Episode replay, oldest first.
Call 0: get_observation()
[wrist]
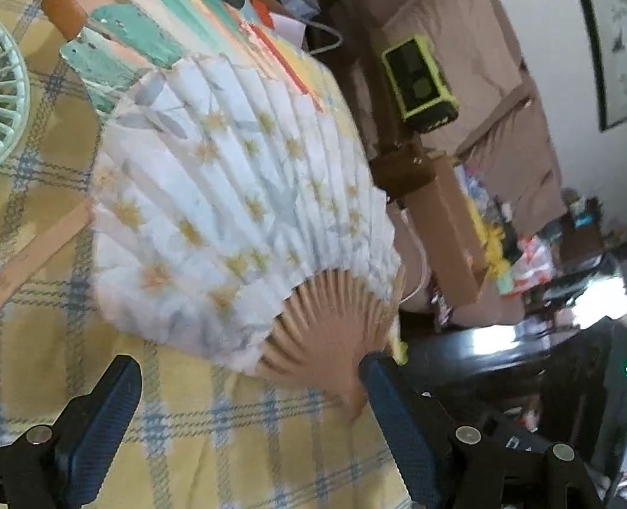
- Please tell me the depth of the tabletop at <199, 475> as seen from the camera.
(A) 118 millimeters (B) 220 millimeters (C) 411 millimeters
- A
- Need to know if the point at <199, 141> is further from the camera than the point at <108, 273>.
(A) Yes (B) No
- A
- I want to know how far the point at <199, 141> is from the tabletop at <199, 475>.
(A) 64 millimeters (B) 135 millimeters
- B
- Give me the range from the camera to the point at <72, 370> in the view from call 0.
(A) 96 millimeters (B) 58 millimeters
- A
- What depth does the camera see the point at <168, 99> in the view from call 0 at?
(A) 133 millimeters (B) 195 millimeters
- A
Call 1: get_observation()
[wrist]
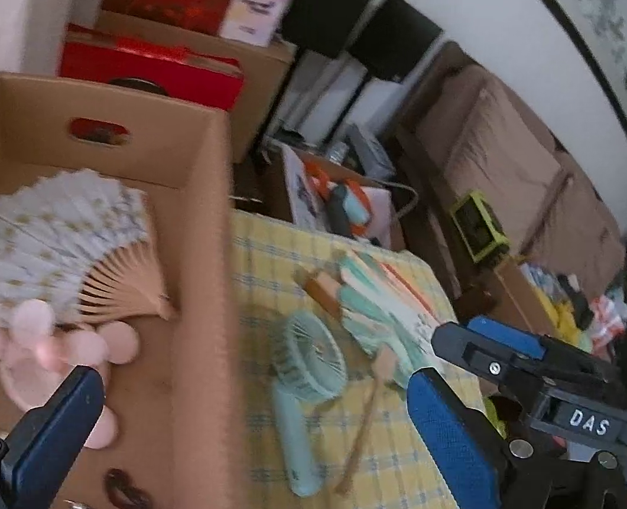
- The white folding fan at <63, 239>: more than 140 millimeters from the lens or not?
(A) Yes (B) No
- A
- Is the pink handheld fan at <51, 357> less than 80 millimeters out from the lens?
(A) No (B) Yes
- A
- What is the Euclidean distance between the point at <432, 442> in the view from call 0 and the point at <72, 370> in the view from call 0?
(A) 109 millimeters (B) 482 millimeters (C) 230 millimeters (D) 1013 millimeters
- A
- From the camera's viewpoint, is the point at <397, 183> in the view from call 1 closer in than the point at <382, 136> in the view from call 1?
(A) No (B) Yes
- B
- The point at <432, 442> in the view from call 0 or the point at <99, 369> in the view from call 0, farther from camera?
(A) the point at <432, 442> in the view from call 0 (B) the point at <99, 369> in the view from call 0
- B
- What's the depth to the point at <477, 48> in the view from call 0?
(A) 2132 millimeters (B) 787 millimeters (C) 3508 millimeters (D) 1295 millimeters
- B
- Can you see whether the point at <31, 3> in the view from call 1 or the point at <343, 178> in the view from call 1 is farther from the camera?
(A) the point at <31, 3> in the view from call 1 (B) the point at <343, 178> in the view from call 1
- B
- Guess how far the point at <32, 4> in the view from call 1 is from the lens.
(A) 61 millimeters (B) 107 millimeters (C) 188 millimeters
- C
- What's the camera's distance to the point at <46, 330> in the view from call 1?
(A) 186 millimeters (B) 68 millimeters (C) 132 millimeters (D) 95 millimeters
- A
